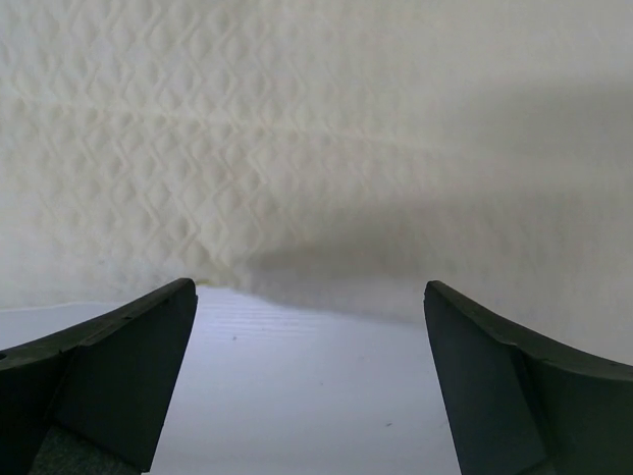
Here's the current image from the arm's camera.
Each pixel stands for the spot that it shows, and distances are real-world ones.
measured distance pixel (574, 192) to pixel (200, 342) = 29.1 centimeters
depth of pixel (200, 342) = 31.3 centimeters
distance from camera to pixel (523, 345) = 8.6 centimeters
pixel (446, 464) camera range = 31.8 centimeters
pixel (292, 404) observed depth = 31.8 centimeters
